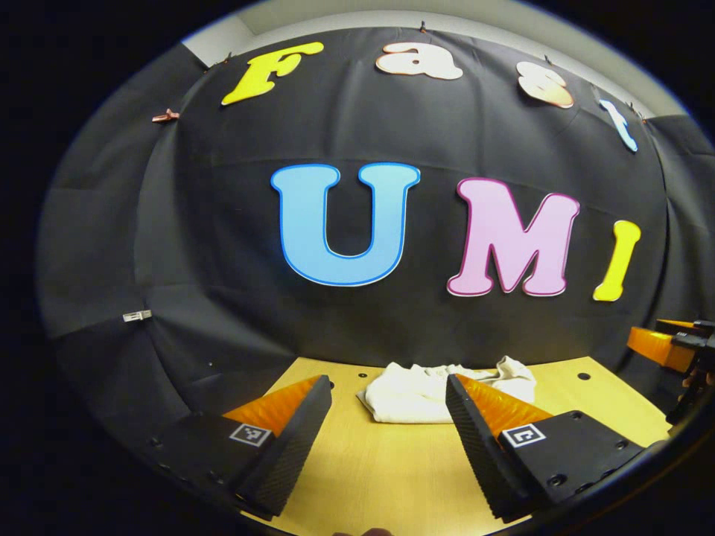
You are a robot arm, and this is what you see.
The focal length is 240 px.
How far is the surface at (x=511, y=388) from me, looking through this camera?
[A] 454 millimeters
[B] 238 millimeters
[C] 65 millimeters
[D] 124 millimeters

A

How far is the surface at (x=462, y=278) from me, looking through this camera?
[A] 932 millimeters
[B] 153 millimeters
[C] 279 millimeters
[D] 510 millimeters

D

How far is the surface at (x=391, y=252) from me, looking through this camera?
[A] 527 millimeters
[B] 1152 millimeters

A

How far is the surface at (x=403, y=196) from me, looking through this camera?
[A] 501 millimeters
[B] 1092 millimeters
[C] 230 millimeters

A

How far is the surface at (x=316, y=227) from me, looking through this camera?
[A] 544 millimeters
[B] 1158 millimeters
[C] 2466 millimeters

A

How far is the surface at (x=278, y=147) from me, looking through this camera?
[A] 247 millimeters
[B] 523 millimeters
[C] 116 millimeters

B

